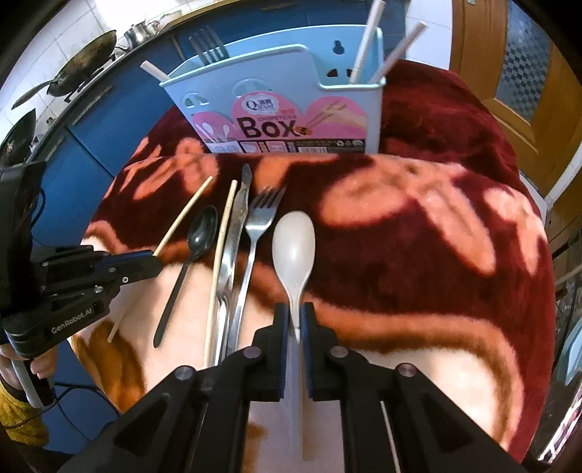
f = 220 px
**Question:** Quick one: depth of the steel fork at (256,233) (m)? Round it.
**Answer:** 0.15 meters

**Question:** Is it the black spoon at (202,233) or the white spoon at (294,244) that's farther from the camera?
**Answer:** The black spoon

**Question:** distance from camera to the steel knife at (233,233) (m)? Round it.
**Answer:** 0.15 meters

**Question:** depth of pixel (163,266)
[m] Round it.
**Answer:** 0.17 meters

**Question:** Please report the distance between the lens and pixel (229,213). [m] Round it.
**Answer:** 0.17 meters

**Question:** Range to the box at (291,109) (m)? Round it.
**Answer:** 0.15 meters

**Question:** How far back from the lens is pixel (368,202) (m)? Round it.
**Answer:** 0.15 meters

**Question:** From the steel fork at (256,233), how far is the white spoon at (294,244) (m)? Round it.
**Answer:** 0.03 meters

